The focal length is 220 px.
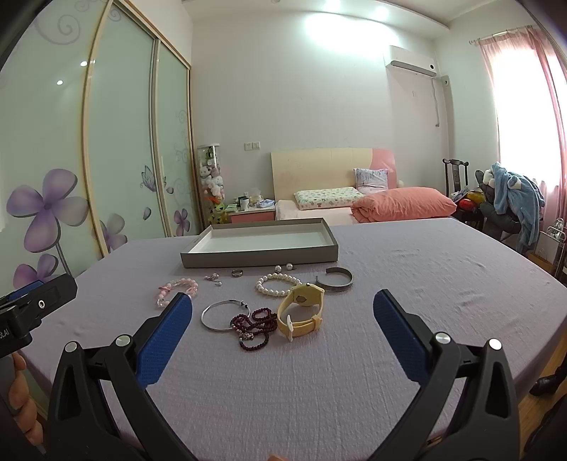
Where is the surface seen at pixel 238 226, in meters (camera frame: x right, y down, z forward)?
(-0.125, -0.010, 0.602)

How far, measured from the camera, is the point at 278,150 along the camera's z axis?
226.5 centimetres

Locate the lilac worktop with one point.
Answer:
(390,284)

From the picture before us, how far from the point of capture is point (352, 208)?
1739 millimetres

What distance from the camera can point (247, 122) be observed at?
2.155 m

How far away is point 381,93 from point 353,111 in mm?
501

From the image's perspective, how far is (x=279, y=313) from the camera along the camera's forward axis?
258 millimetres

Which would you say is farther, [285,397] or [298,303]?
[298,303]

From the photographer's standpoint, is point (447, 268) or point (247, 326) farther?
point (447, 268)

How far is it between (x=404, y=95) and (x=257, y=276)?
2.966m

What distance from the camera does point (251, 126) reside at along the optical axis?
2171 millimetres

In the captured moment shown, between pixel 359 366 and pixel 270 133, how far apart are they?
2356 mm

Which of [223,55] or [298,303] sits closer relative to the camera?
[298,303]

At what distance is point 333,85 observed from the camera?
205.8 cm

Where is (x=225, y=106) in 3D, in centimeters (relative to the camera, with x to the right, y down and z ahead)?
(-64.1, -136.8, 208.1)

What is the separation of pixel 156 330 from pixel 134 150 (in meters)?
1.550

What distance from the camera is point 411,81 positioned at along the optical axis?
2023 mm

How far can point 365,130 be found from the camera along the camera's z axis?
2230 millimetres
